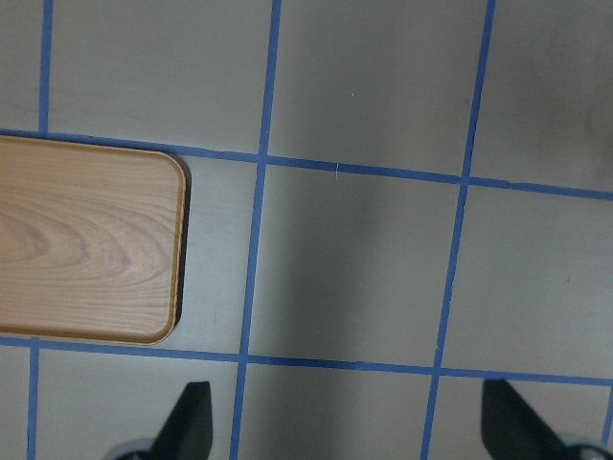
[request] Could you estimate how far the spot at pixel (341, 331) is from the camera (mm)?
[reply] 540 mm
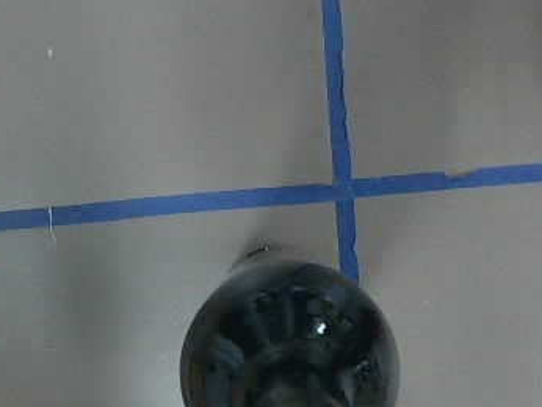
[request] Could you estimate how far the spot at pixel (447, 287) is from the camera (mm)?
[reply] 384 mm
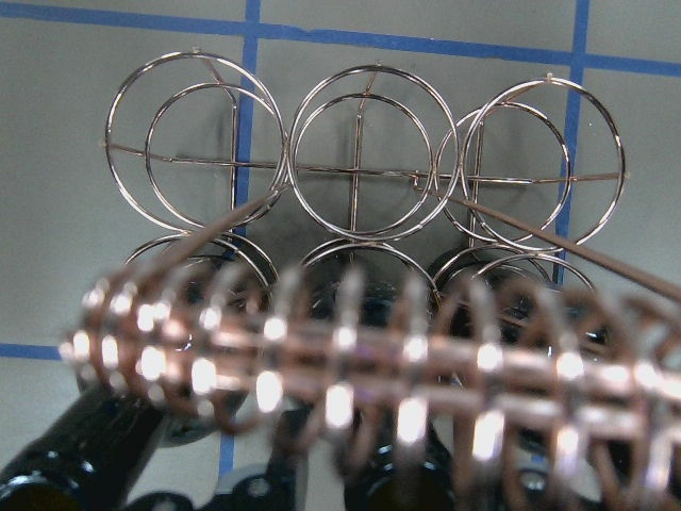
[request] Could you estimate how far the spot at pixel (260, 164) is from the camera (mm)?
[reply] 348 mm
